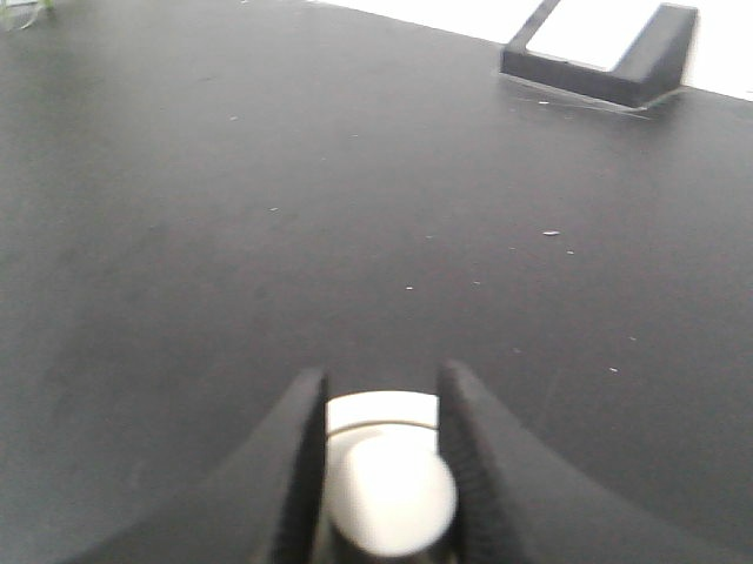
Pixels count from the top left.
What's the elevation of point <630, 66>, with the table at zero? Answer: 3.3 cm
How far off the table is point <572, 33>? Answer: 4.5 cm
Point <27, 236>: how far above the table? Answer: 0.0 cm
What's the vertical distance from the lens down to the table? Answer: 19.2 cm
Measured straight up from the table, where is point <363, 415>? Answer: 8.4 cm
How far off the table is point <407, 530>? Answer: 10.9 cm
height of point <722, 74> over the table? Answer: 1.8 cm
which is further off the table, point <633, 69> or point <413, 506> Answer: Point <413, 506>
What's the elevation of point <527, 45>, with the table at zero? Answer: 3.2 cm
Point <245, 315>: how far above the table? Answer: 0.0 cm
